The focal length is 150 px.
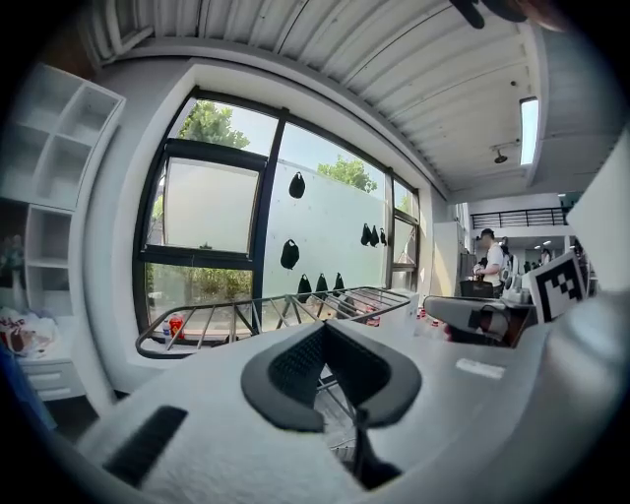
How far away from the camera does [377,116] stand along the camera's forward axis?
50.14 inches

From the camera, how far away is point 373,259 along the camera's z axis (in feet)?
6.006

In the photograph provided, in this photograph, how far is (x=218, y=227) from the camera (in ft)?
3.342

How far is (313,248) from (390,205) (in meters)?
1.305

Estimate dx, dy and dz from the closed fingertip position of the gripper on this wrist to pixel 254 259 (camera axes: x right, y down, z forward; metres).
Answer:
(-0.486, 0.025, 0.934)

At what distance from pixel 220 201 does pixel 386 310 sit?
4.451 feet

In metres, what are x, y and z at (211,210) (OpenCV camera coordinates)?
(-0.837, -0.299, 0.986)

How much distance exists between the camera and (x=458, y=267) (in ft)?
5.830

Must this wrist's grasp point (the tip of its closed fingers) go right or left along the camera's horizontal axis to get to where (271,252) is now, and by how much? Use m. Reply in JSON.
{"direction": "left", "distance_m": 0.407}

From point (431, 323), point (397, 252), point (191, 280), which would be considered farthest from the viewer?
point (397, 252)

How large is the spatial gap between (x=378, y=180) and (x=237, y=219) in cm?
184.3

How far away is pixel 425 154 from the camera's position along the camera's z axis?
179.8 centimetres

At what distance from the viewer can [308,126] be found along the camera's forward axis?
4.297 feet

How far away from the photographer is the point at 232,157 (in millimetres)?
954

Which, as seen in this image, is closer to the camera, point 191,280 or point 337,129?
point 191,280

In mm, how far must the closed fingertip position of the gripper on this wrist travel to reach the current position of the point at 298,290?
1258

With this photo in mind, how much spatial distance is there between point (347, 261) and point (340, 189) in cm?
79.4

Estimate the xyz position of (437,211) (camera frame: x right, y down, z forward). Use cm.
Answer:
(220.2, -70.2, 231.0)

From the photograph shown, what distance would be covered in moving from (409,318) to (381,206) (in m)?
1.433

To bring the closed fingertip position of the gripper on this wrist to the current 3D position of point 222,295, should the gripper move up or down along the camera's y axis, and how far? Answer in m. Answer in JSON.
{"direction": "down", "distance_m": 0.316}

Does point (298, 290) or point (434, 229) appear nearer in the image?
point (298, 290)

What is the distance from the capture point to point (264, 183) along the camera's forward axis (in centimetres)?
107.0

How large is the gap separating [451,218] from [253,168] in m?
4.185

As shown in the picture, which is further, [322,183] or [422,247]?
[422,247]

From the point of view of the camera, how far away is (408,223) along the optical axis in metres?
2.266

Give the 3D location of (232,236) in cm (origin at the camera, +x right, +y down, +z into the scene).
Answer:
(-68.1, -9.5, 107.3)

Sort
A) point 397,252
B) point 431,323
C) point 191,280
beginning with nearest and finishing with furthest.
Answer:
1. point 191,280
2. point 431,323
3. point 397,252
